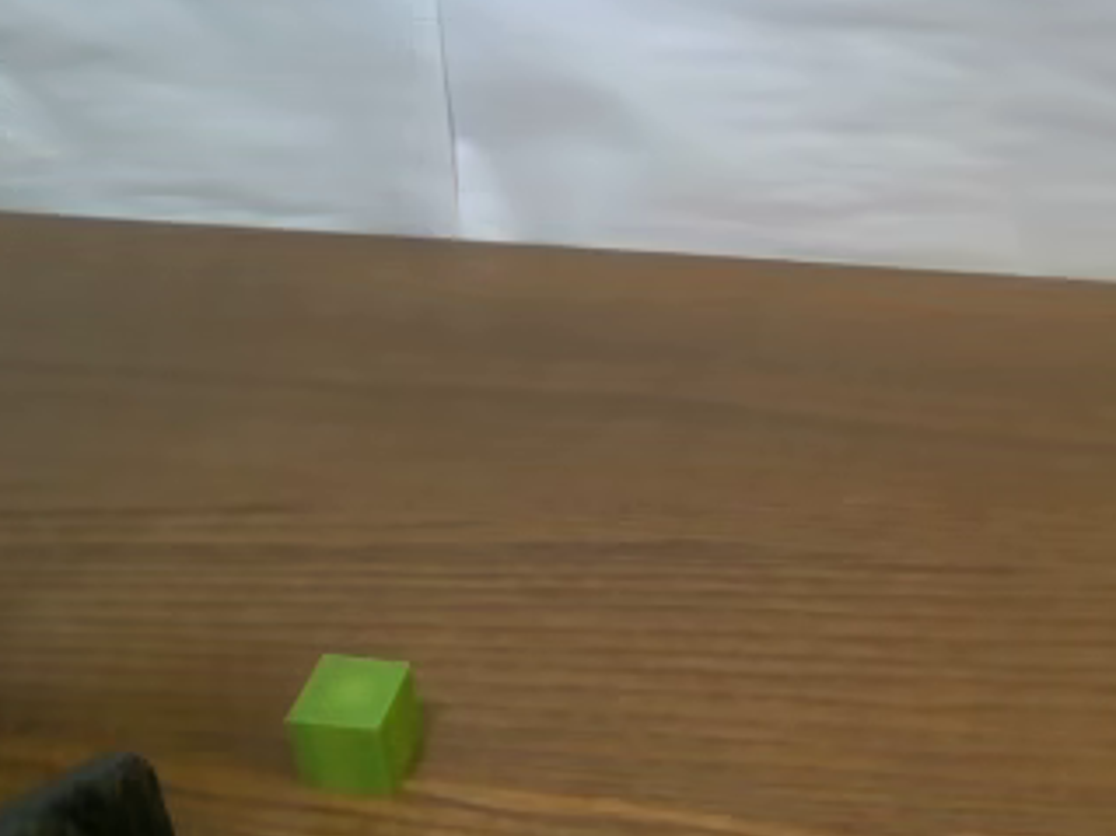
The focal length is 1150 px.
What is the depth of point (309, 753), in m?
0.31
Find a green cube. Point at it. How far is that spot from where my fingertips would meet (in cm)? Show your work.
Where the fingertips would meet: pixel (729, 822), depth ≈ 9.9 cm
Green cube: pixel (355, 718), depth ≈ 30.8 cm
Ahead = object depth - fingertip depth = 30.8 - 9.9 = 20.9 cm
Right of the fingertips ≈ -10.0 cm
Down from the fingertips ≈ 3.6 cm
Distance = √(ahead² + right² + down²) = √(20.9² + (-10.0)² + 3.6²) = 23.4 cm
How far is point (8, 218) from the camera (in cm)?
67.4
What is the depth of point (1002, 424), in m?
0.49
